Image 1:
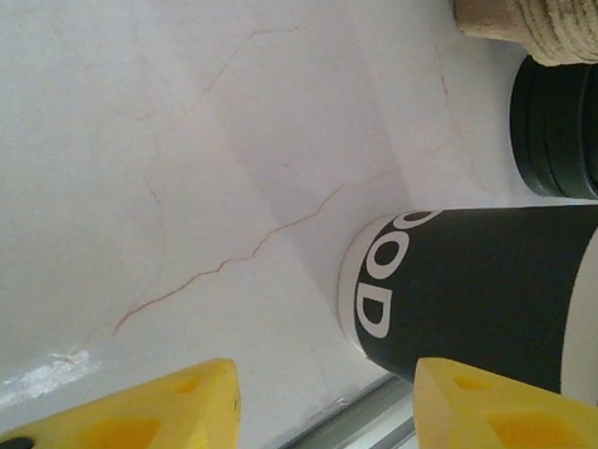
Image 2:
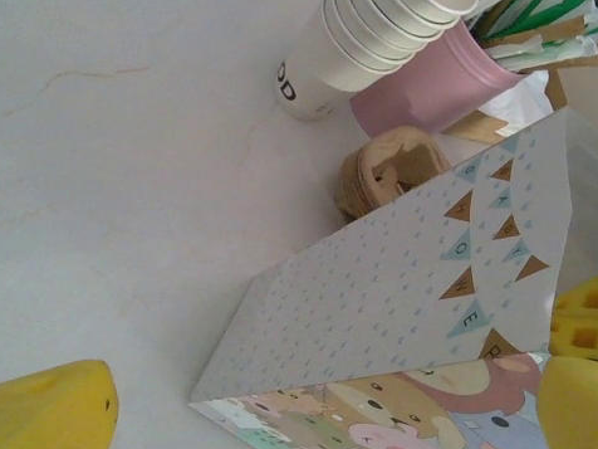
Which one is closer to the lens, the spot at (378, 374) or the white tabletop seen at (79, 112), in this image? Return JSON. {"value": "spot at (378, 374)"}
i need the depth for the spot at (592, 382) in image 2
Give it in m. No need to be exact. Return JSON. {"value_m": 0.08}
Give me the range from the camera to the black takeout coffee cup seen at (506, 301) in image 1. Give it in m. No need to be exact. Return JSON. {"value_m": 0.13}
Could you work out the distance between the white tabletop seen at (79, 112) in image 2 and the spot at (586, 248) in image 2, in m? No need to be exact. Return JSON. {"value_m": 0.34}
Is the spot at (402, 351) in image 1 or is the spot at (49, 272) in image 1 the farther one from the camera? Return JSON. {"value": "spot at (402, 351) in image 1"}
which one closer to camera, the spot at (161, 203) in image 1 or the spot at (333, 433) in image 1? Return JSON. {"value": "spot at (161, 203) in image 1"}
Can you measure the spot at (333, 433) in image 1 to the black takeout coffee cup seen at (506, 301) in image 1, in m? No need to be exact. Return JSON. {"value_m": 0.10}
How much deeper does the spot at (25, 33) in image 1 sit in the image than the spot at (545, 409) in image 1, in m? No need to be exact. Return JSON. {"value_m": 0.05}
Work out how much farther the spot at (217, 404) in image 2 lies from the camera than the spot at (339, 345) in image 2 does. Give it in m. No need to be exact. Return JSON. {"value_m": 0.09}
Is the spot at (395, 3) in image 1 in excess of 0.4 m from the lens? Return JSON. {"value": false}
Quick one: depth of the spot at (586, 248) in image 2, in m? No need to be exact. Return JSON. {"value_m": 0.22}
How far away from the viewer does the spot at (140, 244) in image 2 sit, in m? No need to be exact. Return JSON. {"value_m": 0.36}
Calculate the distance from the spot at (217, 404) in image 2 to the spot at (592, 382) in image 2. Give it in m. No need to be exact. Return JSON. {"value_m": 0.26}
